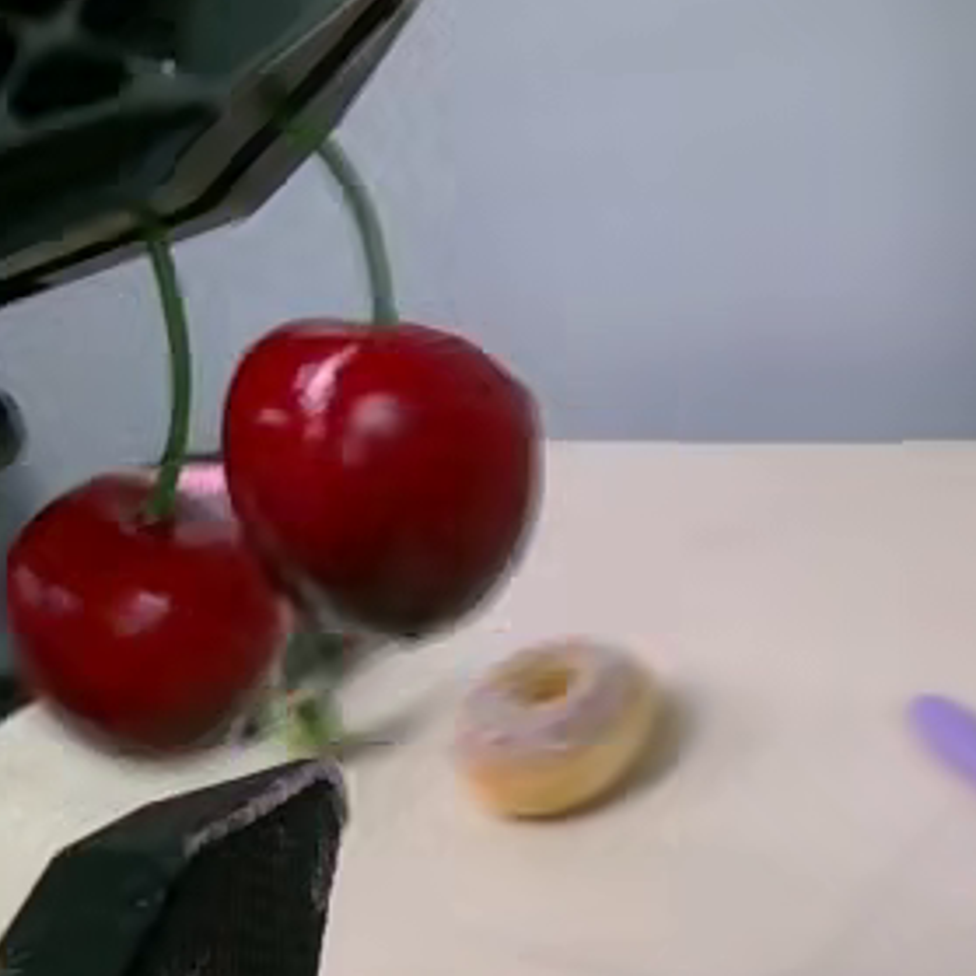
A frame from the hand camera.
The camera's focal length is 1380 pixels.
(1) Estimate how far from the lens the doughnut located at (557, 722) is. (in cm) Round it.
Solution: roughly 49 cm
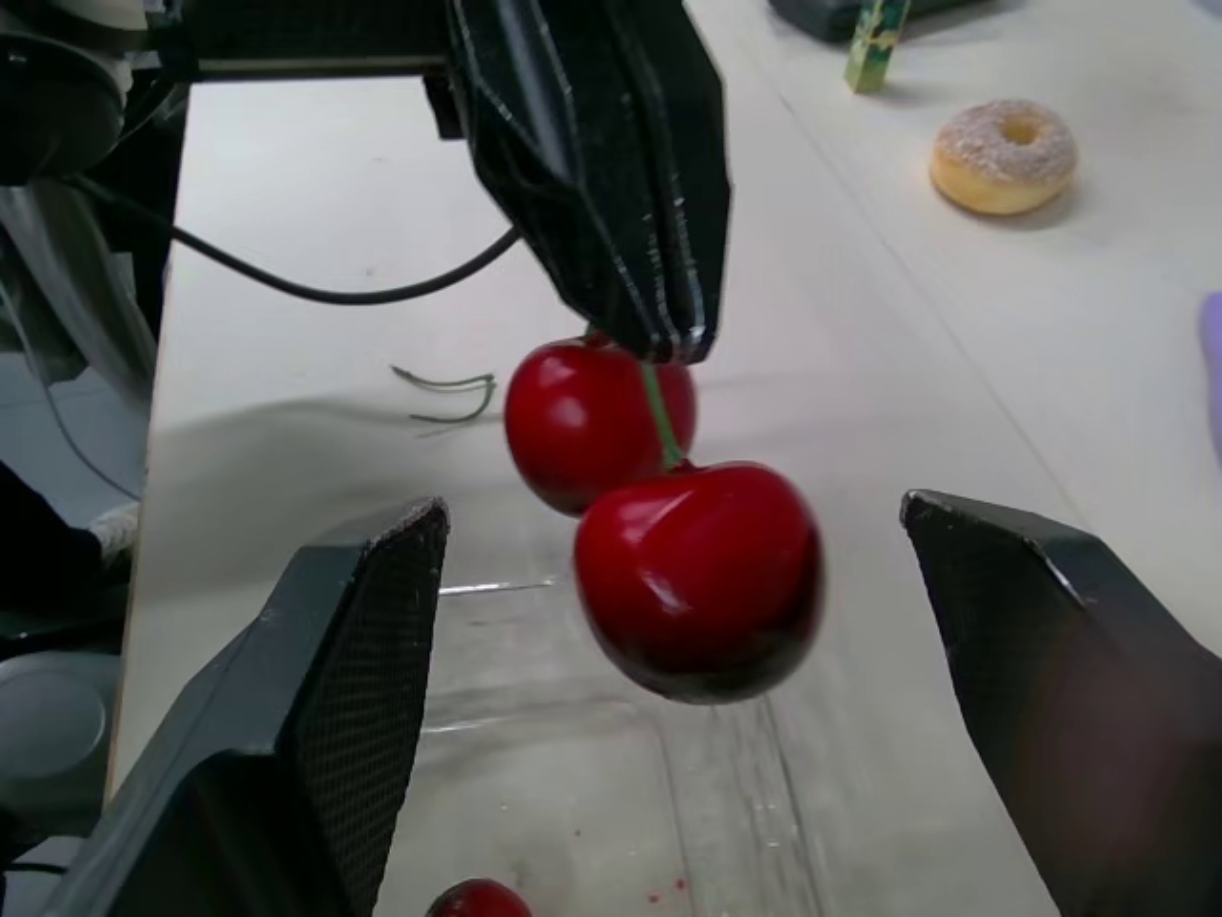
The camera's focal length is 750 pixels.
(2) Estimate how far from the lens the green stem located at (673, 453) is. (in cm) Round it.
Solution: roughly 11 cm
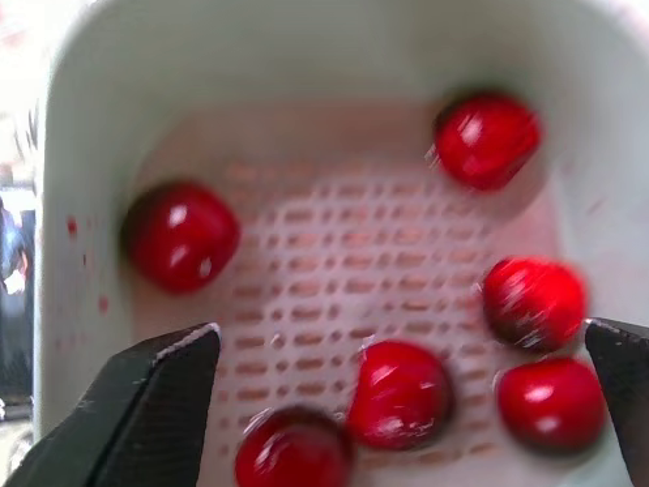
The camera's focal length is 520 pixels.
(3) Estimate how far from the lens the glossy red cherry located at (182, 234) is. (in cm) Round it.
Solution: roughly 14 cm
